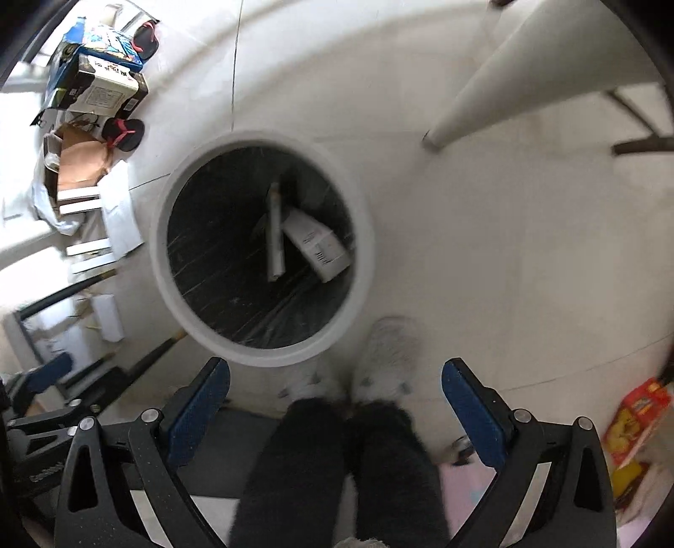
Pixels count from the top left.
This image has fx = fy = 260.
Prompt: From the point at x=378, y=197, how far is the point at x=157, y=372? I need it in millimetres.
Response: The distance is about 785 millimetres.

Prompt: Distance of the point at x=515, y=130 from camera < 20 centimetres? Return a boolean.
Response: False

